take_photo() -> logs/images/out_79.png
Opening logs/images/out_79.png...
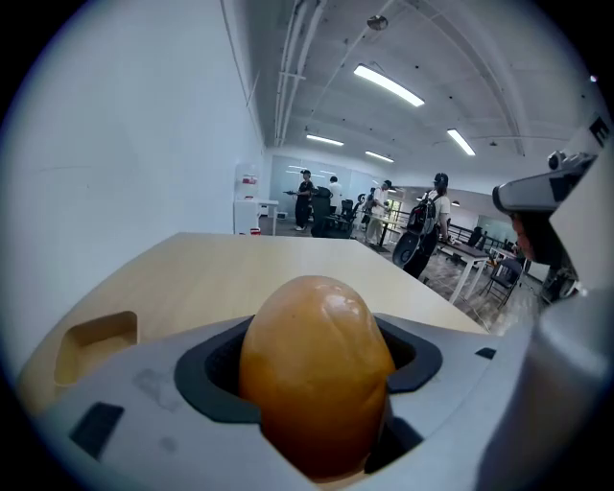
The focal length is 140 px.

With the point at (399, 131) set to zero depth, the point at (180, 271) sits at -2.97 m.
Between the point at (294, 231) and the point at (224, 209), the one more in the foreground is the point at (224, 209).
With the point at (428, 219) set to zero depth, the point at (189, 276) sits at -0.91 m.
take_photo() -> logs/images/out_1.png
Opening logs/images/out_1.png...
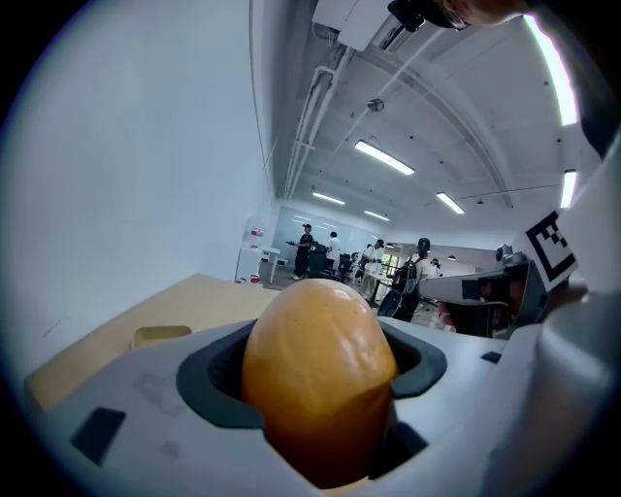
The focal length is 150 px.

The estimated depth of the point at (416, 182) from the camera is 3.32 m.
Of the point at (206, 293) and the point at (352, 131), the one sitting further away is the point at (352, 131).
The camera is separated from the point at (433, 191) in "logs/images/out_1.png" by 3.38 m.
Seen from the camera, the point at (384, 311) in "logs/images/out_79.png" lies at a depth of 0.29 m.
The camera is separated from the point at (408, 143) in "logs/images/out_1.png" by 2.17 m.
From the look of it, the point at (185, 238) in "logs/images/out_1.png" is 0.63 m from the camera.
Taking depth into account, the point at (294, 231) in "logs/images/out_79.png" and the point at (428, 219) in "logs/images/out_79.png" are 2.89 m apart.
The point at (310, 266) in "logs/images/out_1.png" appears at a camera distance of 2.33 m.
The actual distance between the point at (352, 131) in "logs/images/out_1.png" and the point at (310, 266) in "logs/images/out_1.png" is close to 2.75 m.
